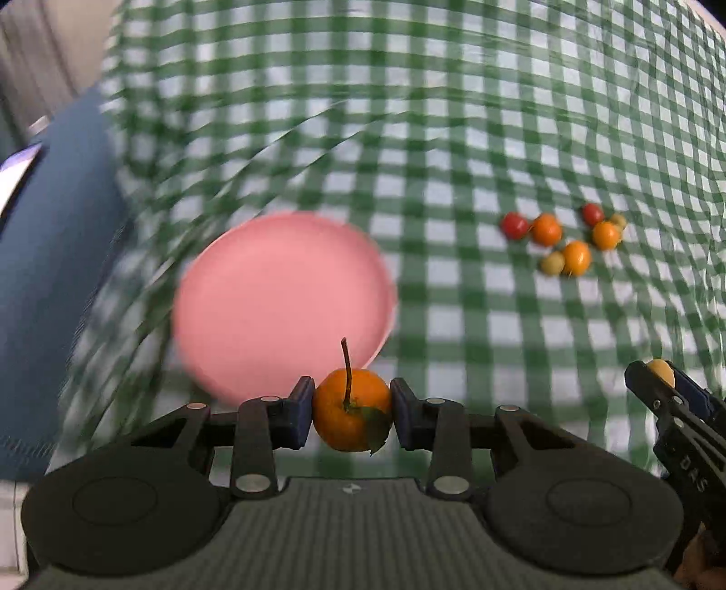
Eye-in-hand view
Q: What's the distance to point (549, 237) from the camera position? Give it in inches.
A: I'd estimate 13.4 inches.
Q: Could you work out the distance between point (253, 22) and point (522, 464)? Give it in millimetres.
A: About 597 millimetres.
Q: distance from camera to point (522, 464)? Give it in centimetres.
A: It's about 6.2 centimetres away.
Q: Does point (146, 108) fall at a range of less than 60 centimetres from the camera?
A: yes
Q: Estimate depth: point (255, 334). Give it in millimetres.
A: The depth is 297 millimetres.
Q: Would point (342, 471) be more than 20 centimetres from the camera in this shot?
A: yes
